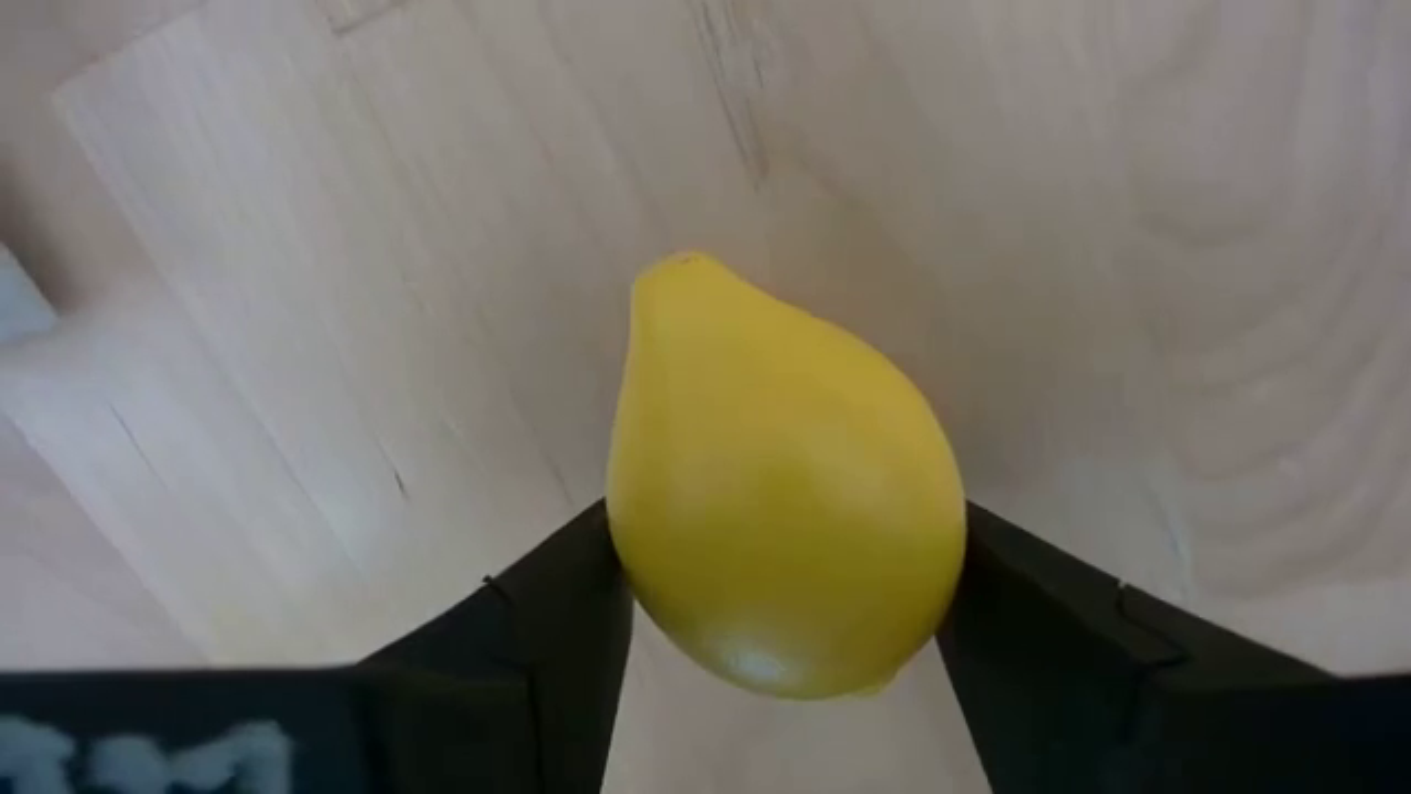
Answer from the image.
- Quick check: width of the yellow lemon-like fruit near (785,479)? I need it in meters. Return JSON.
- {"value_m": 0.040}
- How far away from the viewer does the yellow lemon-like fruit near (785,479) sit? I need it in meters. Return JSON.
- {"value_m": 0.073}
